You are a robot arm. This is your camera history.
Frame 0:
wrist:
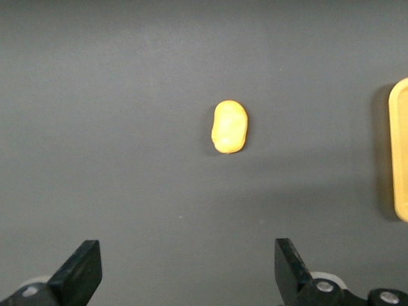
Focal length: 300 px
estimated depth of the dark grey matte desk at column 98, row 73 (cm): 55.3
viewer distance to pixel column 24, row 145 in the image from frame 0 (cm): 58.8
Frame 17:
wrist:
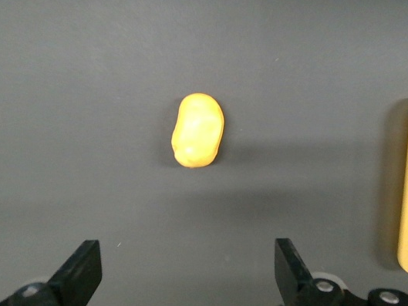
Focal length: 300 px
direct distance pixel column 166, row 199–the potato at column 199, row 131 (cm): 11.9
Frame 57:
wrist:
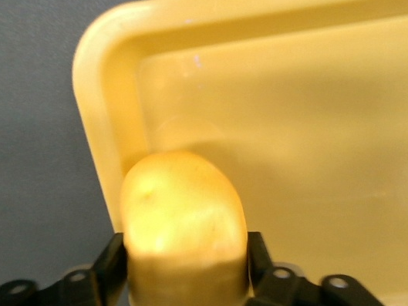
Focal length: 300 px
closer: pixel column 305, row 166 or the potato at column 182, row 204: potato at column 182, row 204
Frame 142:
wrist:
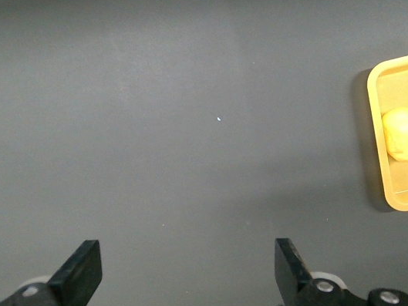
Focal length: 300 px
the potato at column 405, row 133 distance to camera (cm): 47.1
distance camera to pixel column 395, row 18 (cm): 49.3
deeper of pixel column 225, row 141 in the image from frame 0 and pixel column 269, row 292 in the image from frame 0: pixel column 269, row 292 in the image from frame 0
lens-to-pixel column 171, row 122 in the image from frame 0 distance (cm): 56.4
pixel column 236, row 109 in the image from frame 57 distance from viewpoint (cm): 17.7
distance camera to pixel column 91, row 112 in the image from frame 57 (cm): 15.1
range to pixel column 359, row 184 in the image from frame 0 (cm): 56.4
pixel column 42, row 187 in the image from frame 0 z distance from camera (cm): 60.2
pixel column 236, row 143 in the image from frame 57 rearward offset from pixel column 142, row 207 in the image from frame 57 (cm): 5.3
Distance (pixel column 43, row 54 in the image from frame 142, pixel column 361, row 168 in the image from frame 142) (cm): 60.5
